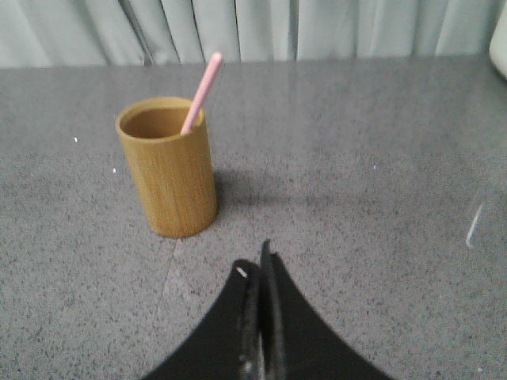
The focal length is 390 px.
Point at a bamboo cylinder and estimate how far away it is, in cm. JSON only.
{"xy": [167, 165], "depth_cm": 35.2}
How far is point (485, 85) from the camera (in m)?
0.631
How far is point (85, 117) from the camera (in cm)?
62.6
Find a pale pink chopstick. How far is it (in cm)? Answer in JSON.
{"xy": [202, 94], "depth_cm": 30.9}
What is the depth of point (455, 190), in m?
0.451
